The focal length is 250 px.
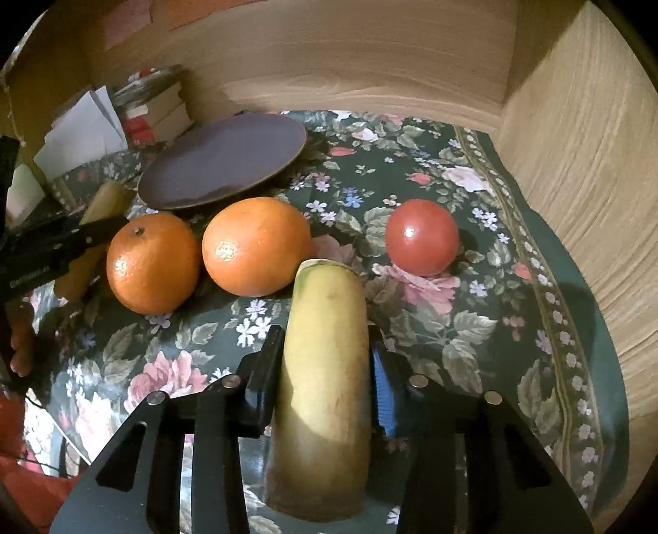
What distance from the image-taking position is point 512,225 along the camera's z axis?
0.181 meters

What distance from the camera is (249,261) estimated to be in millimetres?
119

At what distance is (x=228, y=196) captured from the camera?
18.4cm

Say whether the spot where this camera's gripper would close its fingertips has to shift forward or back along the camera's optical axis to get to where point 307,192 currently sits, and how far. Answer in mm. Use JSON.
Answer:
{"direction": "forward", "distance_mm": 77}

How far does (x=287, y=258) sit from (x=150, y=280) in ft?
0.250

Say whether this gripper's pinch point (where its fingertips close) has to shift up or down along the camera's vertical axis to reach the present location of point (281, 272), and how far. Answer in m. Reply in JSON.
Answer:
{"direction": "up", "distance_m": 0.037}

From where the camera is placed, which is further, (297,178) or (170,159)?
(170,159)

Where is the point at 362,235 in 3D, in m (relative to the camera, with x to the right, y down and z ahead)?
(0.029, -0.026, 0.178)

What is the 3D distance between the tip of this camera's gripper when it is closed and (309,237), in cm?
5.9

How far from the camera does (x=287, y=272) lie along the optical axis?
12.9 cm

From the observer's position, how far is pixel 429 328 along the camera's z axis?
0.125 metres

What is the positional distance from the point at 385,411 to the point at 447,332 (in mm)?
70

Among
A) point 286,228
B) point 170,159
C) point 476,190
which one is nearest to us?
point 286,228

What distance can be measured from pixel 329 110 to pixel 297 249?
11.18 inches

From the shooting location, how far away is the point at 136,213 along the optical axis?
215 mm

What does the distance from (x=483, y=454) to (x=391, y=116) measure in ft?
1.211

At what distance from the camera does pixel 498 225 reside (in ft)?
0.589

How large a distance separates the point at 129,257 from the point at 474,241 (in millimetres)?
233

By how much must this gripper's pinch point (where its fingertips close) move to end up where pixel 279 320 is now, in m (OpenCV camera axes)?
(-0.025, -0.010, 0.009)

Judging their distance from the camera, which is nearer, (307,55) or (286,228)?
(286,228)

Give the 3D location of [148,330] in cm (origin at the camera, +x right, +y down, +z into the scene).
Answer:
(-11.4, 3.8, 13.7)

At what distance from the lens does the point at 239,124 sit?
0.281m

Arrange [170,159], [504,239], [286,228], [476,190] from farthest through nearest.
1. [170,159]
2. [476,190]
3. [504,239]
4. [286,228]

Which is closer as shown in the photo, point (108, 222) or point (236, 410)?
point (236, 410)

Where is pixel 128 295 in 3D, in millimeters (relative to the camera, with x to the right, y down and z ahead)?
(-109, 13, 113)

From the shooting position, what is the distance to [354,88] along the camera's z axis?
0.291m
